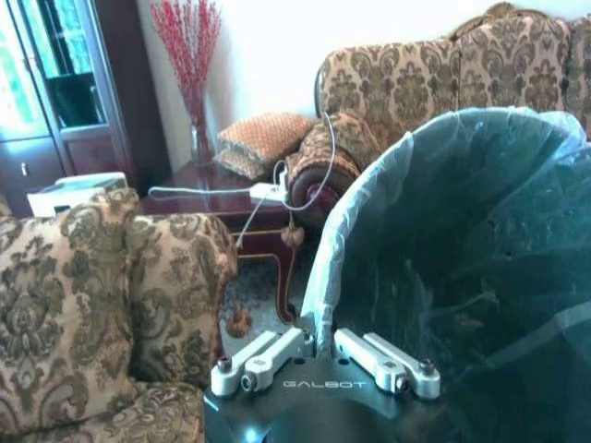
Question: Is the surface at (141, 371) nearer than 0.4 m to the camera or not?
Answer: No.

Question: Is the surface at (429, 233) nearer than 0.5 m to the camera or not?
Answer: Yes.

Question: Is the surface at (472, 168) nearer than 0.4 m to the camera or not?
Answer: Yes.

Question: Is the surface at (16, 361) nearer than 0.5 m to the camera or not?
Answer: No.

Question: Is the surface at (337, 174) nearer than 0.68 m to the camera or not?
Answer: No.

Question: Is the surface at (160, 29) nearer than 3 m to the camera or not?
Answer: Yes.

